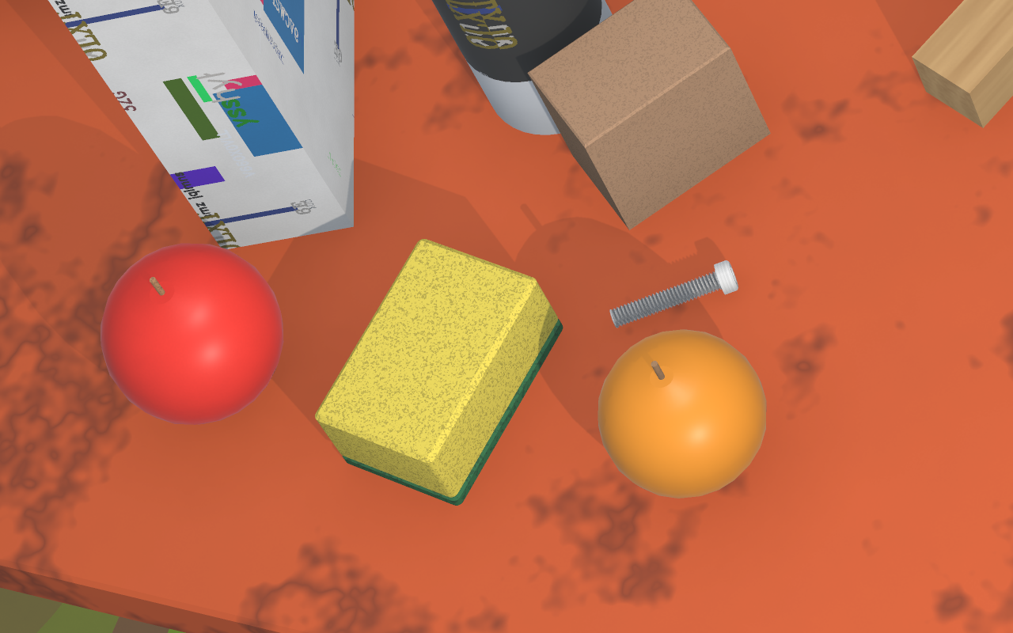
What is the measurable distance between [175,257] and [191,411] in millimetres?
60

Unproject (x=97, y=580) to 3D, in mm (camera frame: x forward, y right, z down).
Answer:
(1713, -160, 103)

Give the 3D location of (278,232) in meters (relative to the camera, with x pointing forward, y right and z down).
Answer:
(1.761, -0.092, -0.034)

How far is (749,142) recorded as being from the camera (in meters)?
1.717

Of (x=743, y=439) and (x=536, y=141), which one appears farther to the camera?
(x=536, y=141)

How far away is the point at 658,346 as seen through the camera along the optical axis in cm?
162.2

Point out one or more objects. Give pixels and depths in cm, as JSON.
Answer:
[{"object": "bolt", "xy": [677, 294], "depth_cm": 168.6}, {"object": "sponge", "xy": [439, 371], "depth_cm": 166.6}]

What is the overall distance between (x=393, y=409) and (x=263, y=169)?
0.398ft

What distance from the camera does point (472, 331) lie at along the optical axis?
1.670 meters

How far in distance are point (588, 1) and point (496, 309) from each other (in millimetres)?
131

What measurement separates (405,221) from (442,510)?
134 millimetres

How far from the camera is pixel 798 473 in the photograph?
164.2 cm

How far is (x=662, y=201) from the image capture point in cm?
171.6

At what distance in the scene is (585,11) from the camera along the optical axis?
1709 millimetres

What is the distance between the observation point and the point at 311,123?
1725 millimetres

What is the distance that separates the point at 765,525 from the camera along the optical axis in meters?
1.636

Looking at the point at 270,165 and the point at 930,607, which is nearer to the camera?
the point at 930,607
